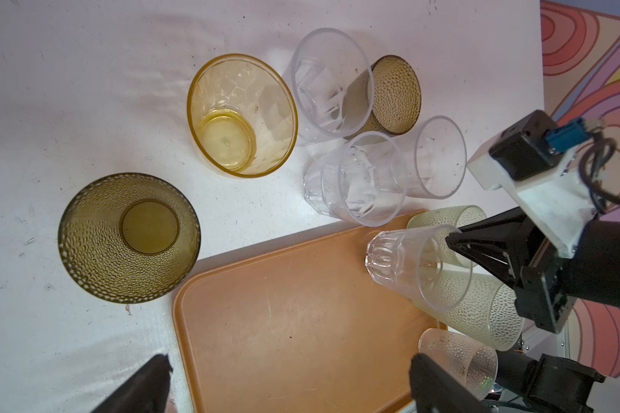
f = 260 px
Along the tool's pointing axis, how far past the tip is the orange-brown tray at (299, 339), in cm? Just the number.

16.2

How far apart sideways are the gripper tips and the orange-brown tray, and in what direction, in cm? Just the number. Count right as positive.

1.5

